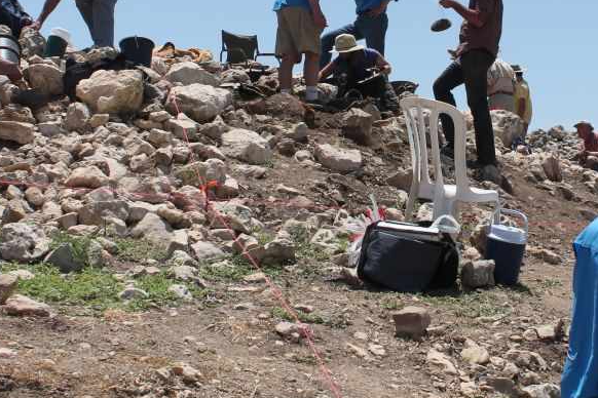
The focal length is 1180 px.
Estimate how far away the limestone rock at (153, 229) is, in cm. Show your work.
Opposite edges: (132, 227), (170, 240)
True size ≈ 25.4 cm
Apparent size = √((170 − 132)² + (240 − 227)²) = 40 px
Distance = focal length × true size ÷ apparent size = 1180 × 25.4 ÷ 40 = 749.3 cm
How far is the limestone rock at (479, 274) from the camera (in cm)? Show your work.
Opposite edges: (459, 275), (494, 275)
True size ≈ 21.3 cm
Apparent size = 494 − 459 = 35 px
Distance = focal length × true size ÷ apparent size = 1180 × 21.3 ÷ 35 = 718.1 cm
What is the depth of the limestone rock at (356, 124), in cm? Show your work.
Opposite edges: (358, 108), (358, 144)
True size ≈ 34.0 cm
Apparent size = 144 − 108 = 36 px
Distance = focal length × true size ÷ apparent size = 1180 × 34.0 ÷ 36 = 1114.4 cm
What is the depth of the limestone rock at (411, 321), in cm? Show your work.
Opposite edges: (392, 322), (431, 322)
True size ≈ 20.3 cm
Apparent size = 431 − 392 = 39 px
Distance = focal length × true size ÷ apparent size = 1180 × 20.3 ÷ 39 = 614.2 cm
